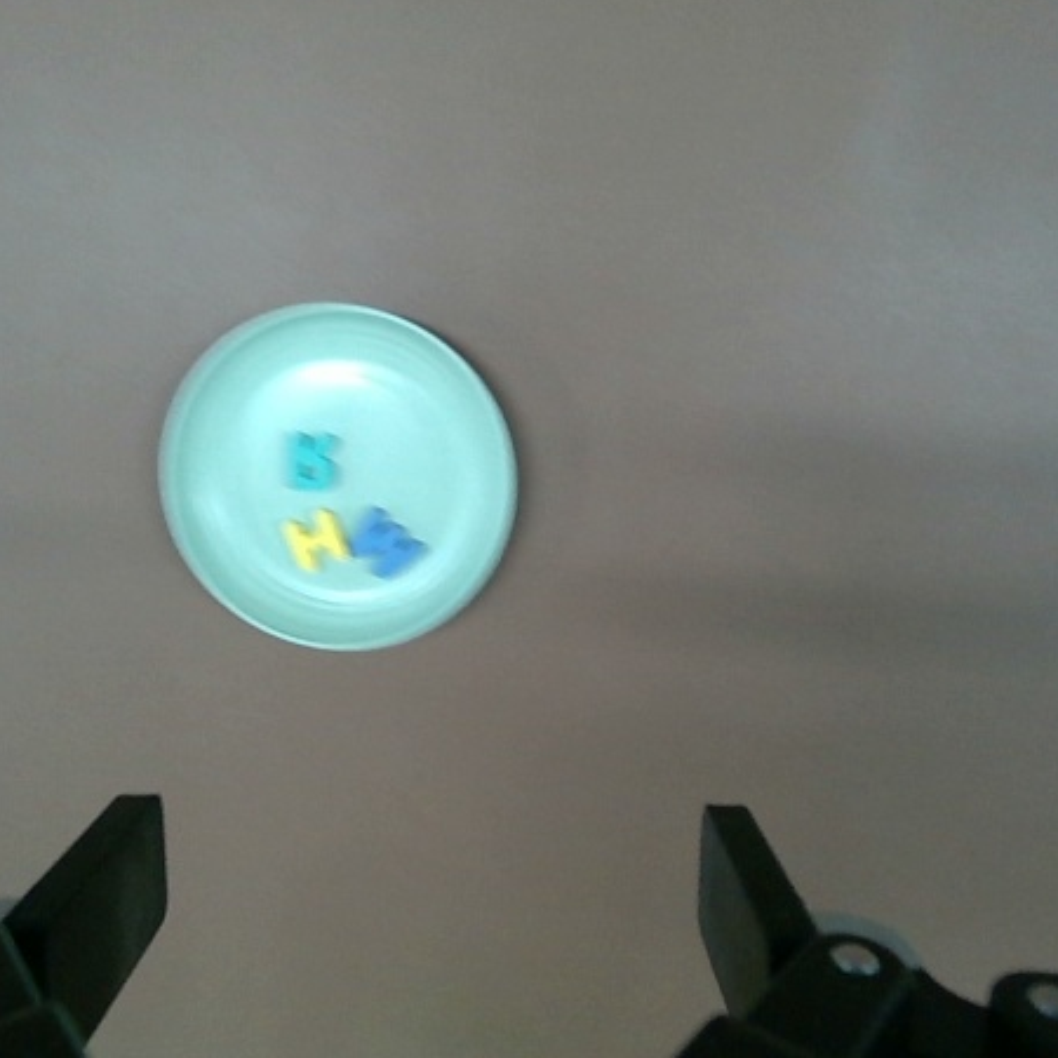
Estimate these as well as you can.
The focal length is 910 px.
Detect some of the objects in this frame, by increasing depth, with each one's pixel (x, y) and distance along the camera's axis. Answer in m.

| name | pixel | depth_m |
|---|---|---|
| turquoise plate | [335, 476] | 0.538 |
| blue letter | [379, 537] | 0.541 |

